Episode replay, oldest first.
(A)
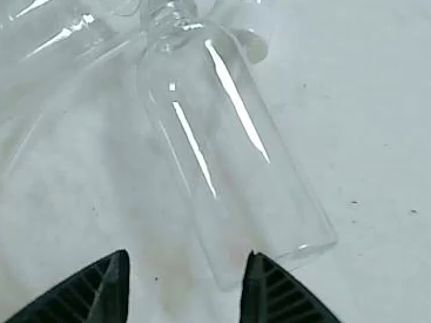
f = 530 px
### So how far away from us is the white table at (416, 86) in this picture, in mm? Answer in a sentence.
In camera coordinates, the white table at (416, 86) has a depth of 268 mm.

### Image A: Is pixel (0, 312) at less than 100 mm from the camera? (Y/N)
N

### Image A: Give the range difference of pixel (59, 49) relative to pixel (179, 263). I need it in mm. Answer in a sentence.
Pixel (59, 49) is farther from the camera than pixel (179, 263) by 33 mm.

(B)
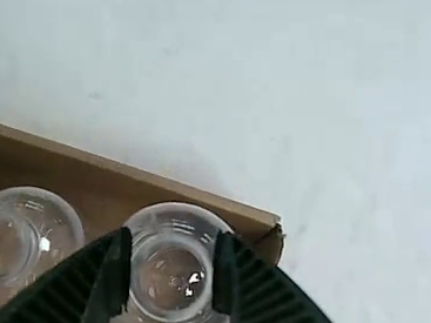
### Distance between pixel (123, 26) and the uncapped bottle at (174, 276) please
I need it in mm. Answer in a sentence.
A string stretched from pixel (123, 26) to the uncapped bottle at (174, 276) would measure 183 mm.

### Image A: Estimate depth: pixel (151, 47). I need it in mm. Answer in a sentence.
Relative to the camera, pixel (151, 47) sits at a depth of 236 mm.

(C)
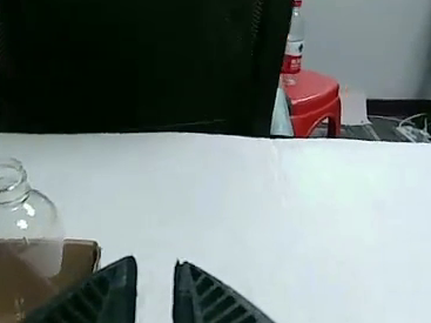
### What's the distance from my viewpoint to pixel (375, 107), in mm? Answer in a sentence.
The estimated depth of pixel (375, 107) from the camera is 2626 mm.

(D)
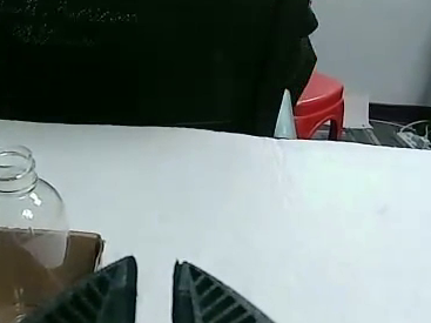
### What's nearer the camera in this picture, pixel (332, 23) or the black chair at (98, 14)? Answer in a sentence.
Of pixel (332, 23) and the black chair at (98, 14), the one in front from the camera's view is the black chair at (98, 14).

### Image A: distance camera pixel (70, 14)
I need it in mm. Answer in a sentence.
Looking through the camera, pixel (70, 14) is about 234 mm away.

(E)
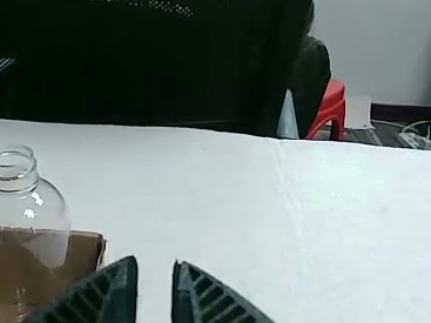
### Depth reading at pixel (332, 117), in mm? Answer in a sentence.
In camera coordinates, pixel (332, 117) has a depth of 1578 mm.

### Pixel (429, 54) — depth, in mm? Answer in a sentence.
From the lens, pixel (429, 54) is about 2479 mm away.

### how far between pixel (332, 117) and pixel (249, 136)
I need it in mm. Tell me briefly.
Straight-line distance, pixel (332, 117) to pixel (249, 136): 1136 mm.

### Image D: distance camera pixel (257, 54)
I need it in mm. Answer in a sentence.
Seen from the camera, pixel (257, 54) lies at a depth of 615 mm.

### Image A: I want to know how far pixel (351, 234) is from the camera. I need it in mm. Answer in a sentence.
The z-distance from the camera to pixel (351, 234) is 217 mm.

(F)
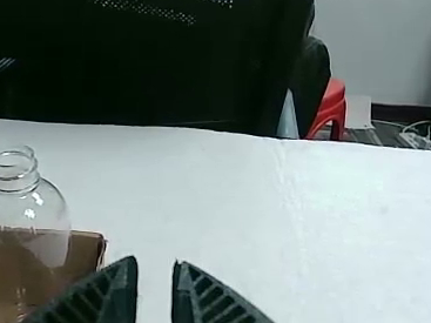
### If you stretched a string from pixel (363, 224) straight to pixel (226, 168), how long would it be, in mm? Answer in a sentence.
distance from pixel (363, 224) to pixel (226, 168) is roughly 116 mm

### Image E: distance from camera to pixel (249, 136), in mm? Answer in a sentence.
Measured from the camera, pixel (249, 136) is 488 mm away.

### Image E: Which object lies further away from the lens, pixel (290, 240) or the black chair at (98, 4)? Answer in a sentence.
Between pixel (290, 240) and the black chair at (98, 4), the more distant from the lens is the black chair at (98, 4).

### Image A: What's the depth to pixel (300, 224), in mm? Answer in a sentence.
Pixel (300, 224) has a depth from the camera of 212 mm.

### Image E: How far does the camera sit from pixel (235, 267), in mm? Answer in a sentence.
The camera depth at pixel (235, 267) is 334 mm.

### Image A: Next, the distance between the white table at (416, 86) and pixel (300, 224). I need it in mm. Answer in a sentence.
The segment joining the white table at (416, 86) and pixel (300, 224) has a length of 104 mm.

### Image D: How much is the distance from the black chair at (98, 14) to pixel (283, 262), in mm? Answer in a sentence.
The segment joining the black chair at (98, 14) and pixel (283, 262) has a length of 373 mm.

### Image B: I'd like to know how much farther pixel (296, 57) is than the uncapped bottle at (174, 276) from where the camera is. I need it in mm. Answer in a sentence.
Along the depth axis, pixel (296, 57) lies beyond the uncapped bottle at (174, 276) by 149 mm.

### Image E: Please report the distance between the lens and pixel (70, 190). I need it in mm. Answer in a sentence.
The distance between the lens and pixel (70, 190) is 387 mm.

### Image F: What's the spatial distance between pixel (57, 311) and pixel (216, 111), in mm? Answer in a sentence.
The distance of pixel (57, 311) from pixel (216, 111) is about 586 mm.

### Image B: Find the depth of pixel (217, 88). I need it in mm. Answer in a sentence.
From the look of it, pixel (217, 88) is 278 mm from the camera.

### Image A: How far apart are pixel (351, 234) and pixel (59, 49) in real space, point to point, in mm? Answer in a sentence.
The segment joining pixel (351, 234) and pixel (59, 49) has a length of 143 mm.

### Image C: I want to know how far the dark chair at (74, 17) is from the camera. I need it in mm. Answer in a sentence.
The dark chair at (74, 17) lies at roughly 578 mm from the camera.

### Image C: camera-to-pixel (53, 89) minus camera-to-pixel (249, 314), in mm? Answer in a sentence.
Measured from the camera, pixel (53, 89) sits behind pixel (249, 314) by 548 mm.

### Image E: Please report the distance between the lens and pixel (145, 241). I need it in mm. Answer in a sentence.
The camera sees pixel (145, 241) at a depth of 347 mm.

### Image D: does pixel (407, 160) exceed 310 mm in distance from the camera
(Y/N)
Y

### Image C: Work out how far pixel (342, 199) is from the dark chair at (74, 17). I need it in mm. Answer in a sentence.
distance from pixel (342, 199) to the dark chair at (74, 17) is roughly 354 mm

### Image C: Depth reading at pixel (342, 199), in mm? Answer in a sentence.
Pixel (342, 199) appears at a camera distance of 412 mm.

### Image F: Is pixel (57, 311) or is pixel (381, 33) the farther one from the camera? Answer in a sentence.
For pixel (57, 311) versus pixel (381, 33), the deeper object is pixel (381, 33).

